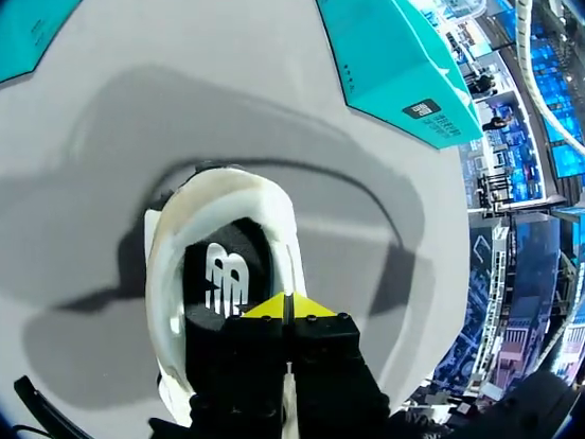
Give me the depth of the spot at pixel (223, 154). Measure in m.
0.185 m.
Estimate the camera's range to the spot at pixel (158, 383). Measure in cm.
13.1 cm.
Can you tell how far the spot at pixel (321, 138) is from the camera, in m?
0.249 m.
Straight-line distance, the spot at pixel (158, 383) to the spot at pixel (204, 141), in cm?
22.1 cm.
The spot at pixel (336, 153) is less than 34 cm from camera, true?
Yep.
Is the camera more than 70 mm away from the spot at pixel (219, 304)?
Yep.
